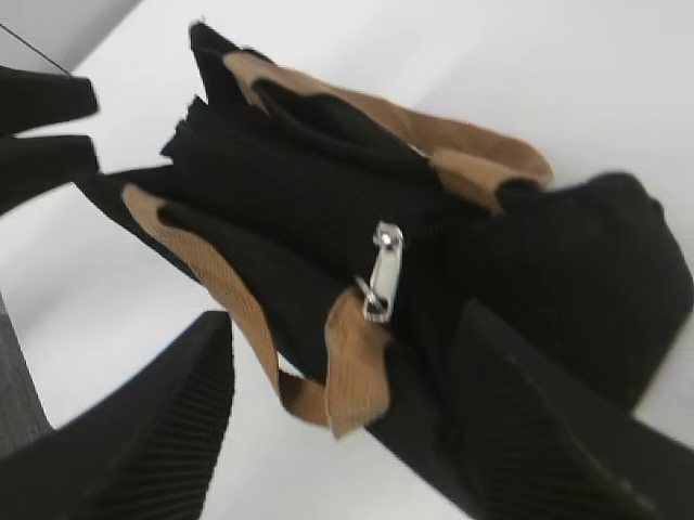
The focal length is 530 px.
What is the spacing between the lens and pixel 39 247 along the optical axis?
0.539 metres

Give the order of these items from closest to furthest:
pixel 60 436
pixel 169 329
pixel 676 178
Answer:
pixel 60 436 → pixel 676 178 → pixel 169 329

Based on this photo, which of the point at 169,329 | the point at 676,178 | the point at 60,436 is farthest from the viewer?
the point at 169,329

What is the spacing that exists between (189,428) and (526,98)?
297 mm

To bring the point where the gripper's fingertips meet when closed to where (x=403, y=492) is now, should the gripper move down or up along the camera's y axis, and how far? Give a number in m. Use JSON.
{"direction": "down", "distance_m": 0.100}

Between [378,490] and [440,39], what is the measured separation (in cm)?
29.1

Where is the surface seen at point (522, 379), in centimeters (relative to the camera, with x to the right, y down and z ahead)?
(2.8, 2.3, 8.7)

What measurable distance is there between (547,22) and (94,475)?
1.172 feet

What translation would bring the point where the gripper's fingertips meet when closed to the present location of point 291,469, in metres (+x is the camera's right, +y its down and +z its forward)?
(-0.031, 0.103, 0.177)

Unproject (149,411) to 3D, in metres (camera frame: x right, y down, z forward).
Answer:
(-0.029, 0.025, 0.079)

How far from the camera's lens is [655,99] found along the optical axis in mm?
289

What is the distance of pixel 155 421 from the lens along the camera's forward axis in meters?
0.076

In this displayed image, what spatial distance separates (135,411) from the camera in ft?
0.258

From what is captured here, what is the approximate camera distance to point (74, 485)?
0.060 meters

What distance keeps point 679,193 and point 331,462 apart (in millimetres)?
226

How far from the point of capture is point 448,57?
366 millimetres

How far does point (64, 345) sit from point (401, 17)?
398mm

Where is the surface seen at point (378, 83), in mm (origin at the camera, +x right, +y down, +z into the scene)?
(21, -113, 386)

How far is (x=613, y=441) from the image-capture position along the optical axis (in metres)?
0.070

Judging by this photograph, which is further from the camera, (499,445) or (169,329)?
(169,329)

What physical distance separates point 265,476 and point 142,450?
0.846 ft

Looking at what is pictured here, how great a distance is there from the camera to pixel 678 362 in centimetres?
23.2

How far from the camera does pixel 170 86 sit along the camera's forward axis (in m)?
0.538

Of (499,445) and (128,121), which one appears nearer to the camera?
(499,445)

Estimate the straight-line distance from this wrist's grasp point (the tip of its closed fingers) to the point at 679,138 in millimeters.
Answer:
242

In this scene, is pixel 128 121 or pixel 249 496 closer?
pixel 249 496

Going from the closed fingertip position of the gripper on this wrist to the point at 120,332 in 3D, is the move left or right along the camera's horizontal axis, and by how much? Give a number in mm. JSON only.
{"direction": "left", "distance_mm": 191}
